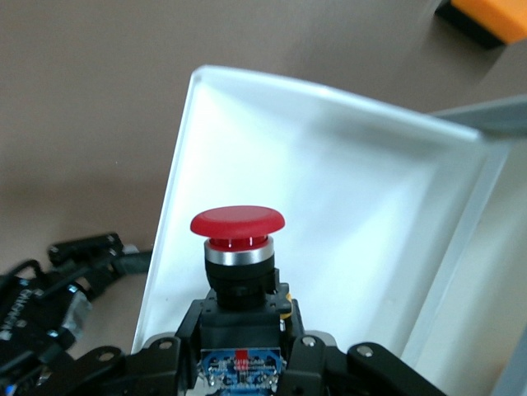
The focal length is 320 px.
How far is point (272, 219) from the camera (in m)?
0.133
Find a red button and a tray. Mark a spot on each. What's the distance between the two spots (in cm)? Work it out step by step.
Red button: at (238, 223), depth ~ 12.8 cm
Tray: at (346, 165), depth ~ 23.3 cm
Gap in the image plane ~ 7.8 cm
Depth gap = 23.3 - 12.8 = 10.5 cm
Straight-line distance = sqrt(gap in the image plane**2 + depth gap**2) = sqrt(7.8**2 + 10.5**2) = 13.1 cm
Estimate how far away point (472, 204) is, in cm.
21.8
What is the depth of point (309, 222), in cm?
24.3
